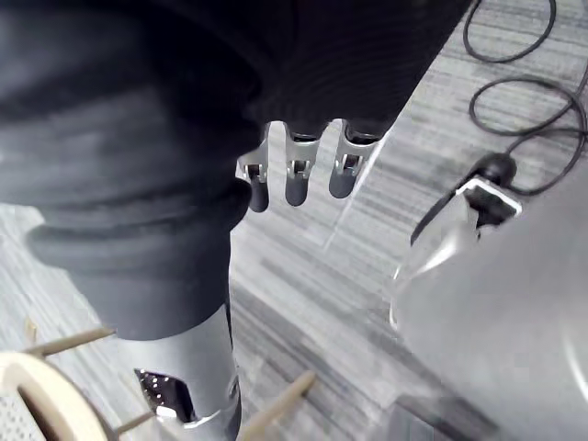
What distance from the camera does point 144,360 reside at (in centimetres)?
6.8

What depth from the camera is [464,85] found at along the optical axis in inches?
19.00

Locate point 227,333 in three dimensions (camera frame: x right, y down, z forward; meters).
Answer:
(-0.017, 0.029, 0.080)

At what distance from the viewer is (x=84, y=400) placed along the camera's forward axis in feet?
1.191

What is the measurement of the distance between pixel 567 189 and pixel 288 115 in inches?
5.17

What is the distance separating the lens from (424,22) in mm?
59

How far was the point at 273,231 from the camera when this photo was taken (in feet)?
2.255

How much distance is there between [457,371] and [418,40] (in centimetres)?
15.1

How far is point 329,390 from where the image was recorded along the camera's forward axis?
62.3 cm

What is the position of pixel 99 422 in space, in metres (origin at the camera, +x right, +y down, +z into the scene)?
(-0.230, 0.237, 0.345)

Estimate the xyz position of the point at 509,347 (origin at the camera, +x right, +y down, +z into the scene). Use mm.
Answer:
(91, 48, 113)

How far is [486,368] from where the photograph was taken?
0.408 feet

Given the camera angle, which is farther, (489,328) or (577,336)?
(489,328)

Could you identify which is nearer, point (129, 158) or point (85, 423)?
point (129, 158)

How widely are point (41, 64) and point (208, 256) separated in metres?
0.040

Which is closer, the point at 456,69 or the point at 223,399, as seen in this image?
the point at 223,399

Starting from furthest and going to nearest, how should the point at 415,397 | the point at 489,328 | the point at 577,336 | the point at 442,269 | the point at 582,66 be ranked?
the point at 415,397 > the point at 582,66 > the point at 442,269 > the point at 489,328 > the point at 577,336

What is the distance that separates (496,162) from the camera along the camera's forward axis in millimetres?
451

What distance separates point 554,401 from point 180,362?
0.428 ft

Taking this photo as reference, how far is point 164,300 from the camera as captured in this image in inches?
2.40

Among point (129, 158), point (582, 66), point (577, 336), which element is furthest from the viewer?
point (582, 66)

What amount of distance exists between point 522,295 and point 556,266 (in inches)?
0.66

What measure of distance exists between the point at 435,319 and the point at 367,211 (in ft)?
1.395
